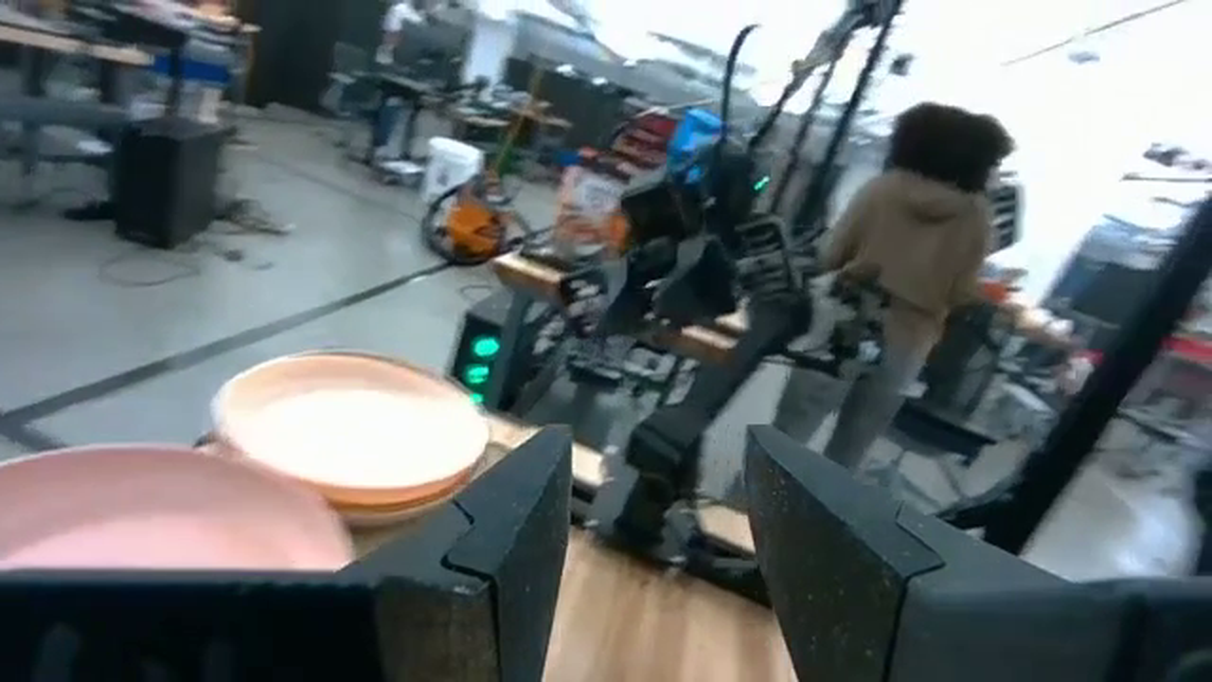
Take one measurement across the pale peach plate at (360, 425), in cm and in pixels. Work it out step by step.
True span ≈ 19.5 cm
Opposite edges: (216, 430), (487, 430)
Span in pixels = 487 − 216 = 271 px
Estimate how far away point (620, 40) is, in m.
4.782
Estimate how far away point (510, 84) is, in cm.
500.8
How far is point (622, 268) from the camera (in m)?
0.475
